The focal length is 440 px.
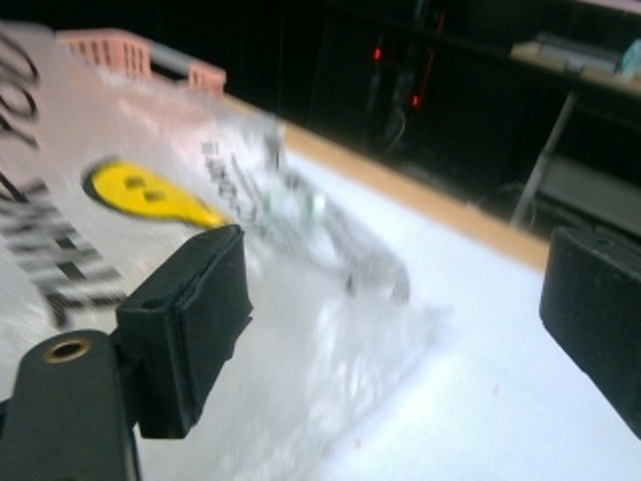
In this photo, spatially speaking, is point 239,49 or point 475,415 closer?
point 475,415

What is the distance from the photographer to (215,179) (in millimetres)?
393

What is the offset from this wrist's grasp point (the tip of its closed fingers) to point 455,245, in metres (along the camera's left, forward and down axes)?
(-0.118, 0.320, -0.001)

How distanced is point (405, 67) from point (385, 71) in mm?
118

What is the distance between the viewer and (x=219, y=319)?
86mm

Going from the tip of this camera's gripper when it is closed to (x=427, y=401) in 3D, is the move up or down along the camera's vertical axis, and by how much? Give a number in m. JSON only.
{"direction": "down", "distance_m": 0.098}

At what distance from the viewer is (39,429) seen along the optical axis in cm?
5.4

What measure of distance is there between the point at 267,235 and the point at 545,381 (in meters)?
0.245

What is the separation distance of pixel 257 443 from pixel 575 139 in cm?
160.3

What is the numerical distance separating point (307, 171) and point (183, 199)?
17.4 cm

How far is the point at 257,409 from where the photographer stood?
26.1 centimetres

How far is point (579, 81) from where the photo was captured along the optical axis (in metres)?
0.928

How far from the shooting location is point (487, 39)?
70.18 inches

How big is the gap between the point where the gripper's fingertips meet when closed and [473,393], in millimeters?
214

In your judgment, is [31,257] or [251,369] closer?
[251,369]

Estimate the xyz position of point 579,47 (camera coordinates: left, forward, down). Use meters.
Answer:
(-0.777, 1.231, -0.580)

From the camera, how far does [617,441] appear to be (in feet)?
0.872

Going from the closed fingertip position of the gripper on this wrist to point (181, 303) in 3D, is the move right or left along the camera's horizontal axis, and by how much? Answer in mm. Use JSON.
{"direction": "left", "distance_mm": 41}

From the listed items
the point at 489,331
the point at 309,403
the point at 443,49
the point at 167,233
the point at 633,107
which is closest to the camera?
the point at 309,403

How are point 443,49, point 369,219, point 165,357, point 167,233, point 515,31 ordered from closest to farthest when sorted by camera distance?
point 165,357 → point 167,233 → point 369,219 → point 443,49 → point 515,31

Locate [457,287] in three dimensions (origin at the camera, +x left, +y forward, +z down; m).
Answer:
(-0.121, 0.375, 0.042)

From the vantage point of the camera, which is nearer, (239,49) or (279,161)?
(279,161)

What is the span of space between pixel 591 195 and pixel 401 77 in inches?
36.83

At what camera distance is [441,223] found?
0.494m

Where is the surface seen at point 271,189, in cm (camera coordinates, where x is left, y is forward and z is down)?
(4.2, 38.7, -4.5)

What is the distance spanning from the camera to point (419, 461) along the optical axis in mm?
242

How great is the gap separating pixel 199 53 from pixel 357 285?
1.369 m
